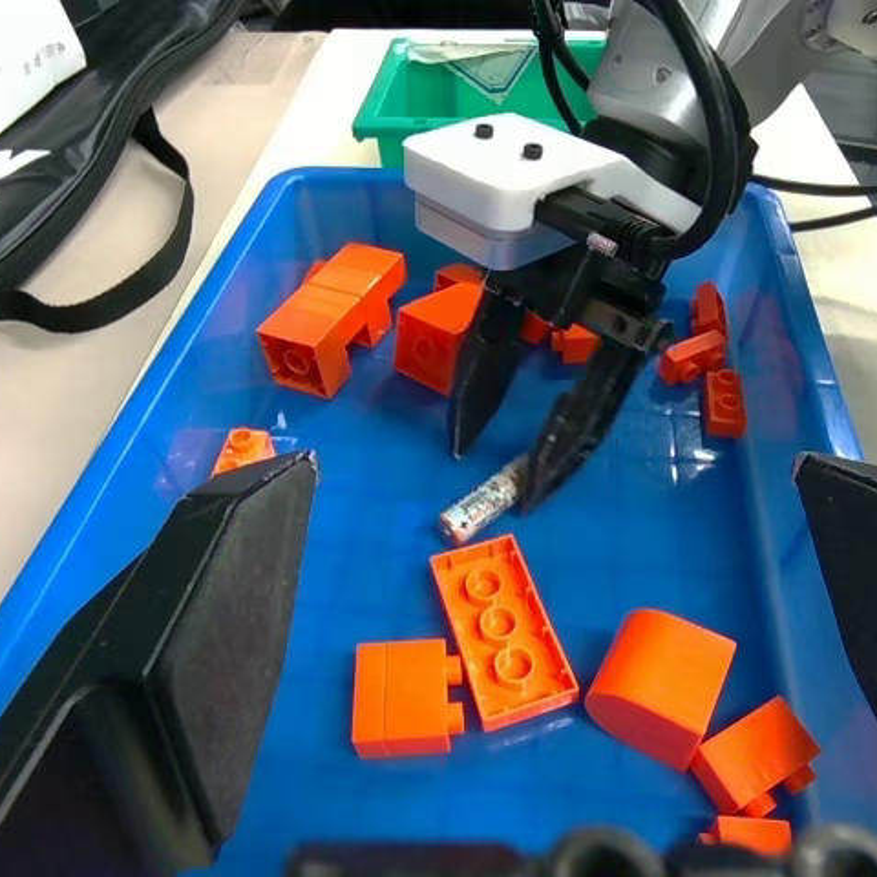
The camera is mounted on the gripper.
Q1. If the picture were flipped upside down, would the orange plastic block near column 521, row 676 be above the battery near column 488, row 501?
A1. yes

Q2. If the picture were mirrored top-to-bottom, would the battery near column 488, row 501 then sit nearer the top edge than the orange plastic block near column 521, row 676?
A2. no

